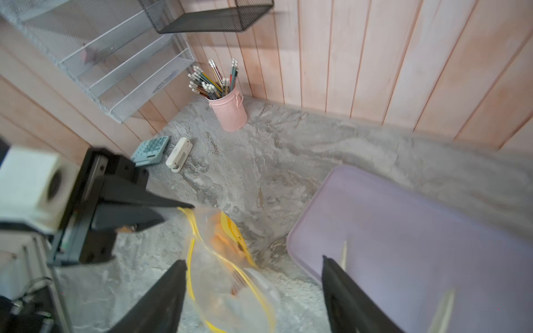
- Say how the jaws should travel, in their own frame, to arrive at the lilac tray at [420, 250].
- right: 10.2 in; down: 6.3 in; forward: 5.9 in
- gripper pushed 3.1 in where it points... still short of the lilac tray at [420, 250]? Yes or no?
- yes
